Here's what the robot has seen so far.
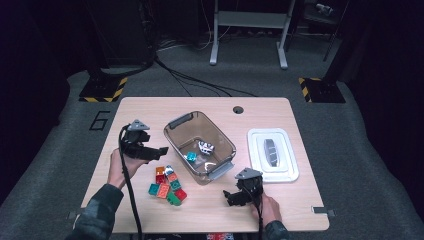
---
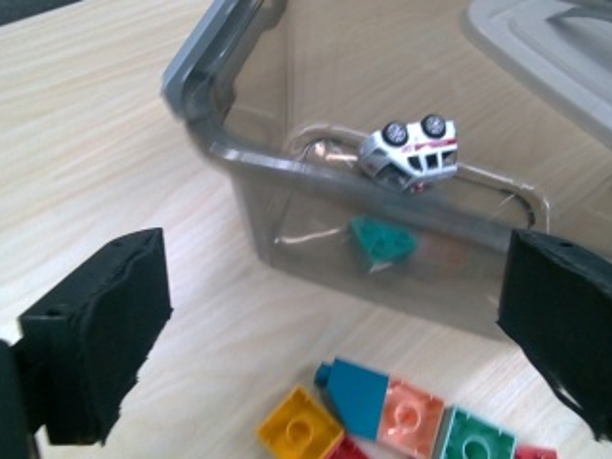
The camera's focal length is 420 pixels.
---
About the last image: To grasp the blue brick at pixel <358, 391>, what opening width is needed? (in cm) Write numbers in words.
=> Three centimetres.
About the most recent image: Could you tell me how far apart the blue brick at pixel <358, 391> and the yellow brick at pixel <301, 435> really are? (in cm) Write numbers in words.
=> Four centimetres.
